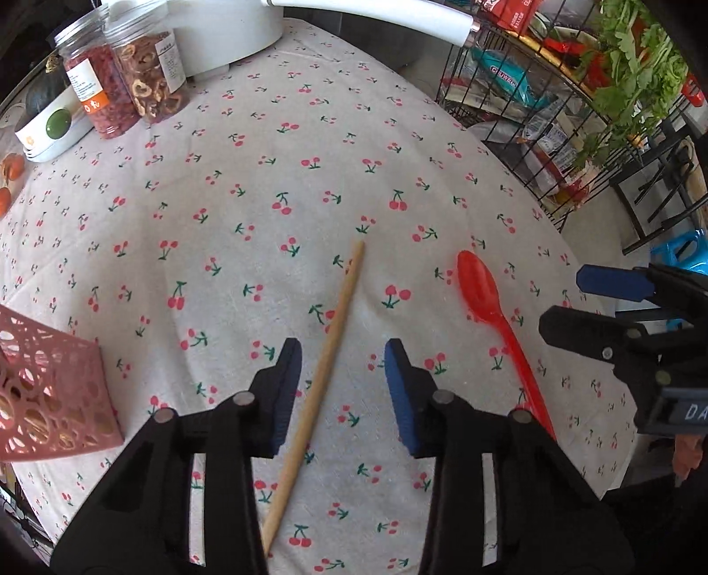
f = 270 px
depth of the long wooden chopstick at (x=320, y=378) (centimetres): 13.0
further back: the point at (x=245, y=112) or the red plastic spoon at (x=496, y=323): point at (x=245, y=112)
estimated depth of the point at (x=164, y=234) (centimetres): 15.0
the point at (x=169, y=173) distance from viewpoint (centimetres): 16.5
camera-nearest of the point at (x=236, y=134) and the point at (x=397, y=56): point at (x=236, y=134)
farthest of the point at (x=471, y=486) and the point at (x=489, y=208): point at (x=489, y=208)
